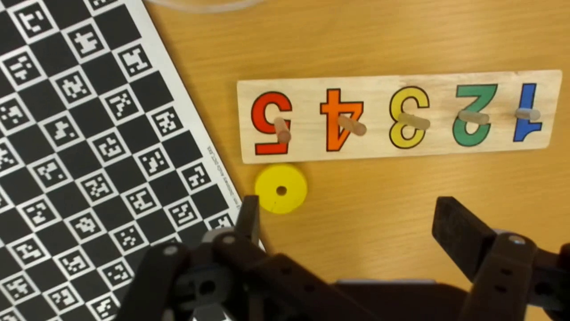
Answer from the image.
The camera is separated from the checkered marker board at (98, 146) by 207 mm.
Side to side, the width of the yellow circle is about 37 mm.
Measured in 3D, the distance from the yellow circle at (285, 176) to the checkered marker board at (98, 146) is 121 mm.
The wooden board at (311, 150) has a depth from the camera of 217 mm.
